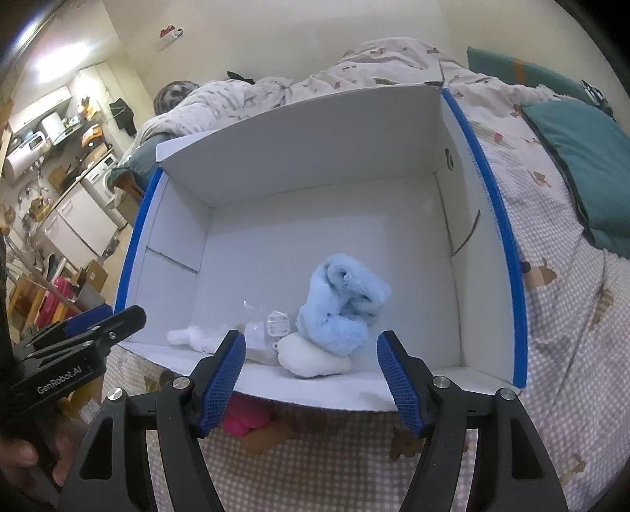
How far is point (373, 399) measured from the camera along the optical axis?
0.364ft

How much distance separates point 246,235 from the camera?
307 mm

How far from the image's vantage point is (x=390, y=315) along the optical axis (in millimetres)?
218

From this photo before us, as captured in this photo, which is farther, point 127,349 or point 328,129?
point 328,129

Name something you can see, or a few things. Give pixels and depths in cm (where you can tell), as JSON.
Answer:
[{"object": "light blue plush toy", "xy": [341, 307], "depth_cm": 18.9}, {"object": "white rolled cloth", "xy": [189, 339], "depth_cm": 25.5}, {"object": "teal pillow", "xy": [583, 166]}]

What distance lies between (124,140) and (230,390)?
3.54m

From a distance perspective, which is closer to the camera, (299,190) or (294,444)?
(294,444)

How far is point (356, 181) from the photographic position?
0.905 feet

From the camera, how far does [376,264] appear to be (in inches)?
9.35

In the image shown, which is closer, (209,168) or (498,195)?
(498,195)

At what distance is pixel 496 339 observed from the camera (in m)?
0.11

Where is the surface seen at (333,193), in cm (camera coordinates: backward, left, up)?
(-28.1, -2.4, 9.5)

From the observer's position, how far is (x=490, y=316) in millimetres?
124

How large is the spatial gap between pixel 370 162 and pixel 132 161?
1.795 ft

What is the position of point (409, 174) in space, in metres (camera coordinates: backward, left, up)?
(-0.251, -0.112, 0.115)

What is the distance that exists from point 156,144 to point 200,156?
17.46 inches

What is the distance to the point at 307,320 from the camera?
0.570ft

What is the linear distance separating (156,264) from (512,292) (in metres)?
0.33
